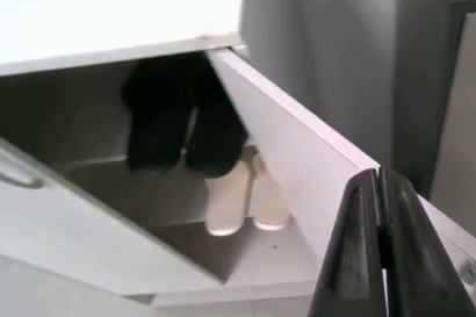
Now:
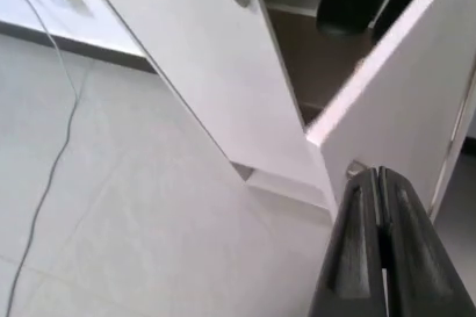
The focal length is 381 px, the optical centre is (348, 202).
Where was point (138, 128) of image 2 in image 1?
[9, 293]
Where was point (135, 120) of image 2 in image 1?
[2, 285]
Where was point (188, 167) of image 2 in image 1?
[81, 314]
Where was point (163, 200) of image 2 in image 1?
out of view
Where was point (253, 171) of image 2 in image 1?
[153, 295]
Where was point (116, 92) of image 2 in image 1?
out of view
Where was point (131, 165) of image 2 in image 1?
out of view
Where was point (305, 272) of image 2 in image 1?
out of view
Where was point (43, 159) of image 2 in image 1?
out of view
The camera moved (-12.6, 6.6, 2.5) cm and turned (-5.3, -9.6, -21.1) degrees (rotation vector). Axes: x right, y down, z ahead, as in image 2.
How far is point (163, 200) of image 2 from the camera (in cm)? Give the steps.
Match in image 1: out of view, so can't triangulate
Estimated depth ≈ 121.7 cm
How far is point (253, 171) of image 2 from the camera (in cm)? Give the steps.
Match in image 1: (153, 295)
Lens distortion: small
With the camera's turn undone = (153, 295) rotated by (5.3, 9.6, 21.1) degrees = (216, 195)
Parallax in x = 216 − 253 = -37 px
Pixels from centre = 216 − 348 = -132 px
Depth = (focal length × move right − pixels from centre × move ahead) / parallax = (381 × (-12.6) − (-132) × 2.5) / (-37) = (-4800.6 − (-330)) / (-37) = -4470.6 / (-37) = 120.8 cm
